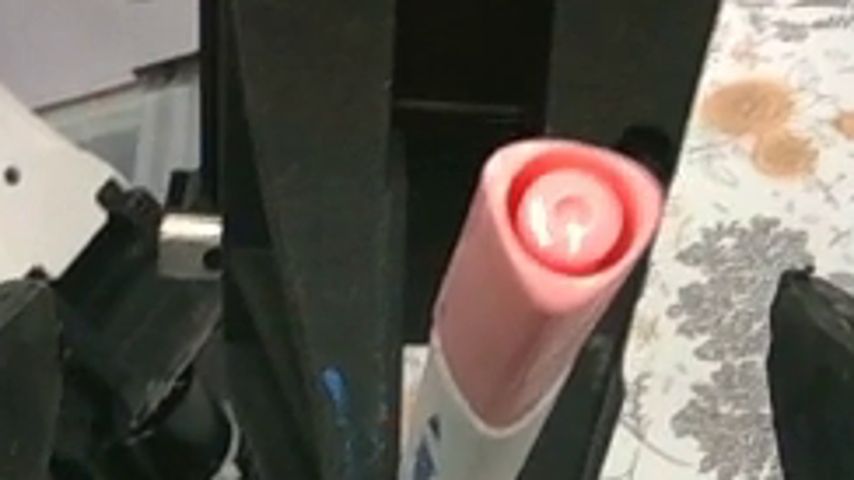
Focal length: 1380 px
Q: For the short pink cap located at column 561, row 215 to be kept by the crop, which half of the frame should be trimmed off, left or right?
A: left
Q: Which direction, right or left, would you tug the short pink cap located at column 561, row 215 to get it farther from the middle of the image?
A: right
